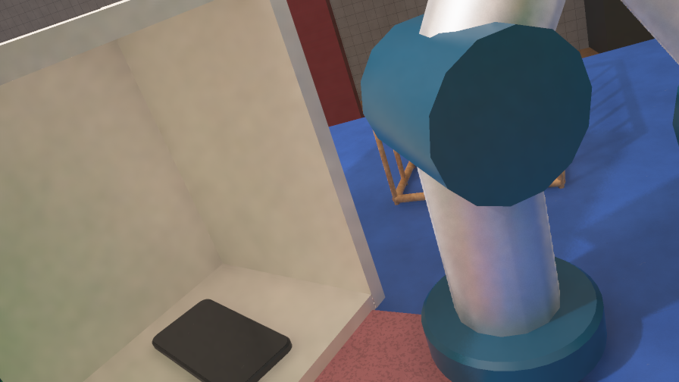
As far as I can tell, the point at 126,316 is 54.8 centimetres from the camera.
The 3D distance between the point at 436,198 and the point at 126,316 comes to 36.1 centimetres.
The point at 216,323 lies at roughly 52.1 centimetres from the camera.
Looking through the camera, the point at 399,374 is about 42.5 centimetres away.
The distance from the phone near 221,344 to the point at 216,323 is 3.6 centimetres.
